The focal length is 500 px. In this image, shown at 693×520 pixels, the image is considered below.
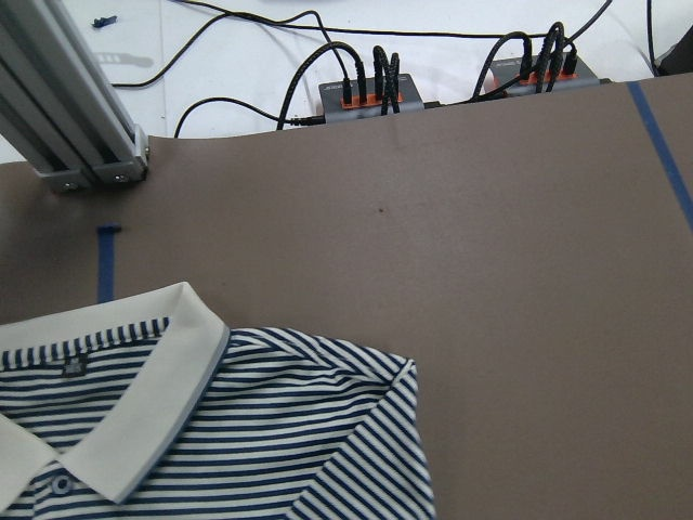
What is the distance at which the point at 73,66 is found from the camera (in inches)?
10.03

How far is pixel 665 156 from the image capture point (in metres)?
0.367

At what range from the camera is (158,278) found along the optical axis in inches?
12.91

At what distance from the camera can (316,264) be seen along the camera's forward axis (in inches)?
13.08

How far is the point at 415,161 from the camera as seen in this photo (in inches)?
14.27

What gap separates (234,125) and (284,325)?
26.1cm

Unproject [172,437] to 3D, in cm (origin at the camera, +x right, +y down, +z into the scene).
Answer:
(-9.8, 10.0, 28.0)

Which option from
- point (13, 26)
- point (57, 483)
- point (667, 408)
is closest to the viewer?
point (13, 26)

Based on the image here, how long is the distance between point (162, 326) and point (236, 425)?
0.075m

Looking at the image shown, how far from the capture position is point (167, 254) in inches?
13.14

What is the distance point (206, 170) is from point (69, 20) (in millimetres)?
126

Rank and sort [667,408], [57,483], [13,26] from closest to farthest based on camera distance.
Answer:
1. [13,26]
2. [57,483]
3. [667,408]

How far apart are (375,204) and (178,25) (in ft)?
1.181

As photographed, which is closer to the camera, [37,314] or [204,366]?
[204,366]

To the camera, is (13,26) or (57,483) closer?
(13,26)

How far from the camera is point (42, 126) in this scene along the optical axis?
0.936ft

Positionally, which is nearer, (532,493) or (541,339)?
(532,493)

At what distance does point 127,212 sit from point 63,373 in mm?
111

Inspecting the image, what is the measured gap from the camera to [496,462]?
28.9 cm

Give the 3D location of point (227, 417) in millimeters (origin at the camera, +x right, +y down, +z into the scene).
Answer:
(-71, 94, 295)

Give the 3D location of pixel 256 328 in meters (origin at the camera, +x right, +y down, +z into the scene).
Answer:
(-0.056, 0.043, 0.304)

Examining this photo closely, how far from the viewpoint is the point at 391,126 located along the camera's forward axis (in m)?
0.374

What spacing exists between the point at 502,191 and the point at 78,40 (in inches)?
10.81
